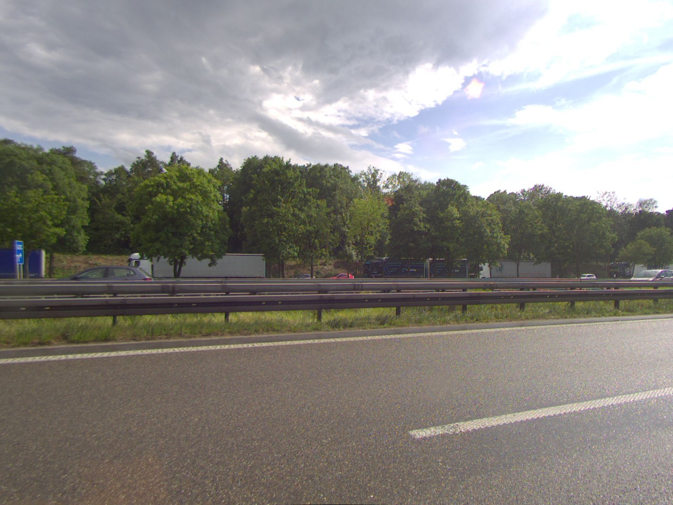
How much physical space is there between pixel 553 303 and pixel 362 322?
640 cm

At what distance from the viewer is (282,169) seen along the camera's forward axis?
39.9 metres

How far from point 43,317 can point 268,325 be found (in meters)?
3.97

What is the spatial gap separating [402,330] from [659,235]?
71.7 m

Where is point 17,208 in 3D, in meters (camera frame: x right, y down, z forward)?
(-26.03, -3.48, 33.99)

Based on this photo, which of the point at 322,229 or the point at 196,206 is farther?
the point at 322,229

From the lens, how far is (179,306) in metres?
7.69

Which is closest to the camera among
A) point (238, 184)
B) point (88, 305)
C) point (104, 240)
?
point (88, 305)

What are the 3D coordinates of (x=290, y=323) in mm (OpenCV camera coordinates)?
(-931, 1371, 8279)

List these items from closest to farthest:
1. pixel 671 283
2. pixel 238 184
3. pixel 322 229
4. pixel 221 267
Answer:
1. pixel 671 283
2. pixel 322 229
3. pixel 221 267
4. pixel 238 184

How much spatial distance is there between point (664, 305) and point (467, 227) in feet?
109

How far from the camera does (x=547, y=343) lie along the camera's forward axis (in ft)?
23.4

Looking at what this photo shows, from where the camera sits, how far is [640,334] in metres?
8.35

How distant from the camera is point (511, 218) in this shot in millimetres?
55586

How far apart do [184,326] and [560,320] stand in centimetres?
839

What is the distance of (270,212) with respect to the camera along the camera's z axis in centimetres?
3936

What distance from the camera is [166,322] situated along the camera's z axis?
769 centimetres

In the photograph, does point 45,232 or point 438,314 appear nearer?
point 438,314

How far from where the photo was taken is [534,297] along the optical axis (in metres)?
11.1

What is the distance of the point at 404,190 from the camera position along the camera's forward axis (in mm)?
76053

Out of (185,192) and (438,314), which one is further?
(185,192)

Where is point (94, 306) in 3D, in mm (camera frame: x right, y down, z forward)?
(-4176, 902, 7157)

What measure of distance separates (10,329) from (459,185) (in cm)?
4899
